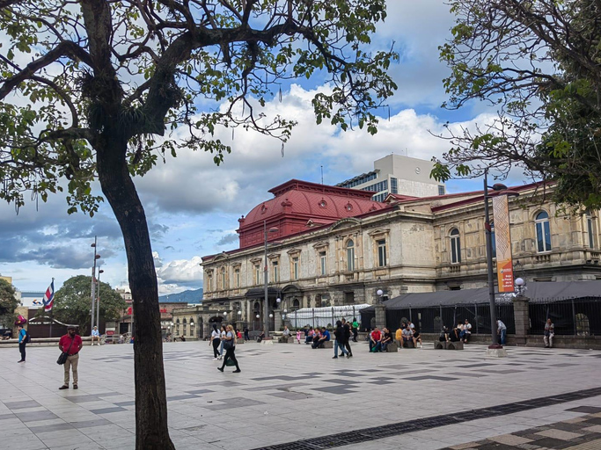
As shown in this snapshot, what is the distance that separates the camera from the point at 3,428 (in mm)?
9247

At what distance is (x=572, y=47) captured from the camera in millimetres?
12183

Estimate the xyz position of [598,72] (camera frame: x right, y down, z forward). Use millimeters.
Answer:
(6851, -3505, 12268)

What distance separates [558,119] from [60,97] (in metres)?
11.0

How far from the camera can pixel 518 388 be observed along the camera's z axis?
41.5 ft

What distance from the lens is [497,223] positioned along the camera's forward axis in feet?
84.2

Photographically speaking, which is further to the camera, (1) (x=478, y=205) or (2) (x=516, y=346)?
(1) (x=478, y=205)

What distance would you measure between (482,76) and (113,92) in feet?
29.3

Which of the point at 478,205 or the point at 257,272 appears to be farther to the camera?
the point at 257,272

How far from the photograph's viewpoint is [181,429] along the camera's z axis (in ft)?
29.2

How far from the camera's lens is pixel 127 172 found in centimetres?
736

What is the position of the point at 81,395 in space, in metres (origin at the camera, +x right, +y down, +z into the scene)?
(-5.33, 4.15, 13.33)

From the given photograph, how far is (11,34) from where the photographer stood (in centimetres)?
950

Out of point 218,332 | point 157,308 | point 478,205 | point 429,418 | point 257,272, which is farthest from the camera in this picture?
point 257,272

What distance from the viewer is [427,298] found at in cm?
3754

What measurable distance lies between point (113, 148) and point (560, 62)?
39.7ft

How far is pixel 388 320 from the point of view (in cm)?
3901

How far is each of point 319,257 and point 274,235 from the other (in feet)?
31.6

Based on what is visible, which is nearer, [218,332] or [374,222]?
[218,332]

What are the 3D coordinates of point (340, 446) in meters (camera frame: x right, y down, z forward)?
(0.57, 3.11, 7.56)

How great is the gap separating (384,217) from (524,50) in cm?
3303

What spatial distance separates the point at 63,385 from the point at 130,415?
17.3 ft

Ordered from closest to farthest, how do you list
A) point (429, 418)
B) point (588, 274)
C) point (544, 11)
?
point (429, 418) < point (544, 11) < point (588, 274)
